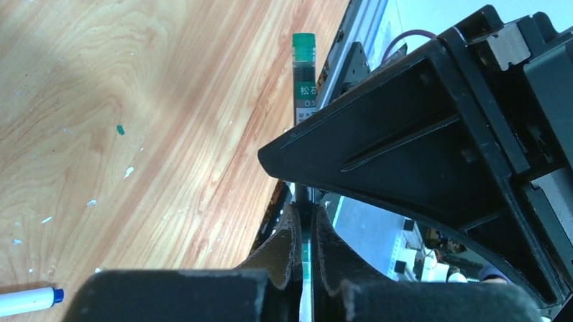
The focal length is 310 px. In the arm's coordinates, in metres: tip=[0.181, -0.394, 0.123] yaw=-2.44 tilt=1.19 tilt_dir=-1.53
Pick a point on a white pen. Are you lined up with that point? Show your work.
White pen: pixel (32, 300)
Going straight down, the gripper lands at: (307, 209)
Gap right in the image ≈ -0.074 m
Gap up in the image ≈ -0.045 m
Image right, in the arm's axes = (cos(yaw), sin(yaw)) = (cos(-2.44), sin(-2.44)) = (-0.764, -0.645)
Image up, in the arm's axes = (-sin(yaw), cos(yaw)) = (0.645, -0.764)
Move = gap right * image right + gap up * image up = -0.074 * (-0.764, -0.645) + (-0.045) * (0.645, -0.764) = (0.028, 0.082) m
Target = tip + move = (0.181, -0.394) + (0.028, 0.082) = (0.209, -0.312) m
Length of the move = sqrt(0.028^2 + 0.082^2) = 0.087 m
Lined up (within 0.02 m)? 0.087 >= 0.02, so no
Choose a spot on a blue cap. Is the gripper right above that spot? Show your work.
Blue cap: pixel (57, 292)
Going straight down, the gripper lands at: (307, 209)
Gap right in the image ≈ -0.064 m
Gap up in the image ≈ -0.044 m
Image right, in the arm's axes = (cos(yaw), sin(yaw)) = (cos(-2.44), sin(-2.44)) = (-0.764, -0.645)
Image up, in the arm's axes = (-sin(yaw), cos(yaw)) = (0.645, -0.764)
Move = gap right * image right + gap up * image up = -0.064 * (-0.764, -0.645) + (-0.044) * (0.645, -0.764) = (0.021, 0.075) m
Target = tip + move = (0.181, -0.394) + (0.021, 0.075) = (0.202, -0.319) m
Length of the move = sqrt(0.021^2 + 0.075^2) = 0.078 m
Lined up (within 0.02 m)? 0.078 >= 0.02, so no
